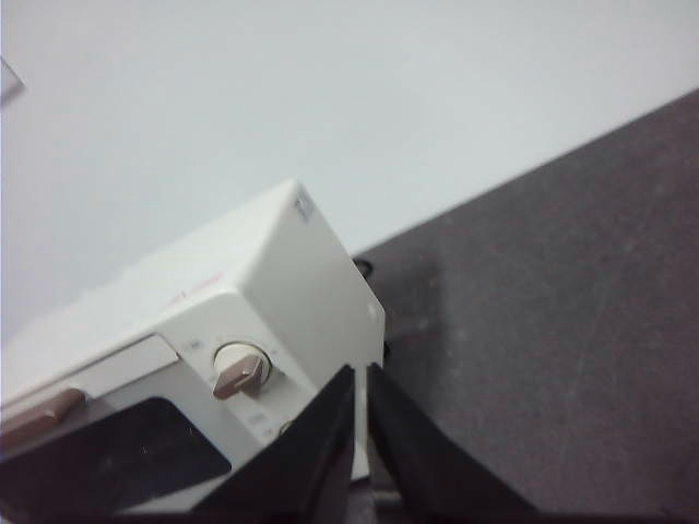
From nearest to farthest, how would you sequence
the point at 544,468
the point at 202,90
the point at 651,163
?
the point at 544,468
the point at 651,163
the point at 202,90

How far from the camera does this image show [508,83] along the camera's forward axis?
0.66 metres

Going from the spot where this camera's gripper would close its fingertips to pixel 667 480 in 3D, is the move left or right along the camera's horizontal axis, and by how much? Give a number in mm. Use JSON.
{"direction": "right", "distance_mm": 172}

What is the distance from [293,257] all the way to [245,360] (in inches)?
3.78

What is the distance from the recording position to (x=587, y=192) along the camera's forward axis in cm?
57.5

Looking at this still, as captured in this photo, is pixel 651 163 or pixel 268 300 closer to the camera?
pixel 268 300

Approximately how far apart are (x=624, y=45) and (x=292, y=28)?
0.42 m

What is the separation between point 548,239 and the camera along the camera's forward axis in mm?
534

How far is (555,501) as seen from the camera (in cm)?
29.9

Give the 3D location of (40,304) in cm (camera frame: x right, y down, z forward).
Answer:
(-56.0, 7.7, 87.4)

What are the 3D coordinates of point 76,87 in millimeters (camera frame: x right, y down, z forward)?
(-395, -243, 695)

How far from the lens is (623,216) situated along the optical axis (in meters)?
0.50

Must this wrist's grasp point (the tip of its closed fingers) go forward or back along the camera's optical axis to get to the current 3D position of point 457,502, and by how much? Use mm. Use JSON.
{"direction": "back", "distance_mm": 57}

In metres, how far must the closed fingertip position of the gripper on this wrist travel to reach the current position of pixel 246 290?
0.18

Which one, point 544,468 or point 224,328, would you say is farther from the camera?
point 544,468

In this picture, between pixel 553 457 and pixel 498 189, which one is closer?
pixel 553 457

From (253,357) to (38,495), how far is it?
0.25 meters

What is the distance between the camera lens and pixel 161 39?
0.66 m

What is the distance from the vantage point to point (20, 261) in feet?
2.74

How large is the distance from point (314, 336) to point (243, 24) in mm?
484

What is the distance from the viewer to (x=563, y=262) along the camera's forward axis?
488 millimetres

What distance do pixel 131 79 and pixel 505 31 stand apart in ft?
1.65

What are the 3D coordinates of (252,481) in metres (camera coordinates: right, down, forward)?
(-0.015, 0.032, 0.071)

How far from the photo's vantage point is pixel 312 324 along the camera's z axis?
349 millimetres

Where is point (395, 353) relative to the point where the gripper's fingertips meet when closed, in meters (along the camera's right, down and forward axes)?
(0.038, 0.066, 0.384)

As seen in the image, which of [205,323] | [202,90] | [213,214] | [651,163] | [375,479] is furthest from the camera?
[213,214]

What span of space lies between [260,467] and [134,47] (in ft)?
2.39
